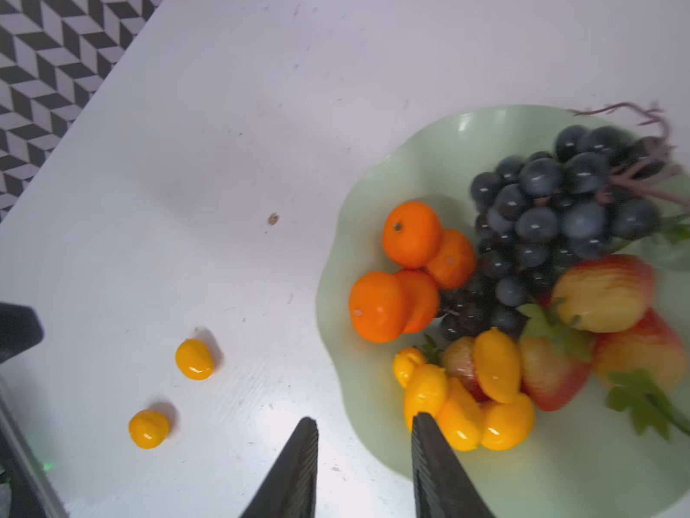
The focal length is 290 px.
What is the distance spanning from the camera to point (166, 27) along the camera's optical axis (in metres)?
0.357

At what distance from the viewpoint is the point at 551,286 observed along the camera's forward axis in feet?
0.521

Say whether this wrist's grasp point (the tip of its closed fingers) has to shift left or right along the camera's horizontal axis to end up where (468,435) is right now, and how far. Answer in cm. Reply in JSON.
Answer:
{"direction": "right", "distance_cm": 6.5}

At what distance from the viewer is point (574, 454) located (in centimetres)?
15.3

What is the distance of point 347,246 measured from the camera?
0.203m

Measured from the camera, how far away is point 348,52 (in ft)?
0.939

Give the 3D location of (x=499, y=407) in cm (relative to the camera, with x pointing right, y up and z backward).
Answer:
(8.7, -7.8, -16.6)

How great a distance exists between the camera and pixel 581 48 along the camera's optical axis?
0.240 m

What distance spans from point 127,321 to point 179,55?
0.960 ft

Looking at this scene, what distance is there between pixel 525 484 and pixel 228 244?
0.872ft

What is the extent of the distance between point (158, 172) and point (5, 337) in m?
0.237

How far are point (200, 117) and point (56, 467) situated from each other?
352 millimetres

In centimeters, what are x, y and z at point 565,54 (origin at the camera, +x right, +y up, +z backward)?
(17.6, 15.3, -24.2)

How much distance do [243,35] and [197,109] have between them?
0.308ft

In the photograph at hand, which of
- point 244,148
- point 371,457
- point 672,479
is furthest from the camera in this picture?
point 244,148

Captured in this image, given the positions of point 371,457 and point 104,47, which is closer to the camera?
point 371,457

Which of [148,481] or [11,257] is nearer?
[148,481]

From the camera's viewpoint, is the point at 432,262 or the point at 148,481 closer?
the point at 432,262

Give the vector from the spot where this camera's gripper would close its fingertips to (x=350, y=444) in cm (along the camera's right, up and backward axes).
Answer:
(0.3, -7.6, -12.0)

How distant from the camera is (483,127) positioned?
187 millimetres

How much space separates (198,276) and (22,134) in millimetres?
337

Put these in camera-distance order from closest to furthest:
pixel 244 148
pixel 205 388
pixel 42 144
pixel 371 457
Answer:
1. pixel 371 457
2. pixel 205 388
3. pixel 244 148
4. pixel 42 144

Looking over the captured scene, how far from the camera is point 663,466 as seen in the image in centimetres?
12.9

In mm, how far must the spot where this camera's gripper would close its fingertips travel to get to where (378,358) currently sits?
104

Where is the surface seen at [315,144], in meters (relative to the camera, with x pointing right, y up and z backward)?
(-0.028, 0.100, -0.273)

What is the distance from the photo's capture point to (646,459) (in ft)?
0.435

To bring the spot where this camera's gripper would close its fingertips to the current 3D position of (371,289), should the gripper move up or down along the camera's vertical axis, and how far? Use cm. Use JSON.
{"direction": "up", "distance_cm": 3.5}
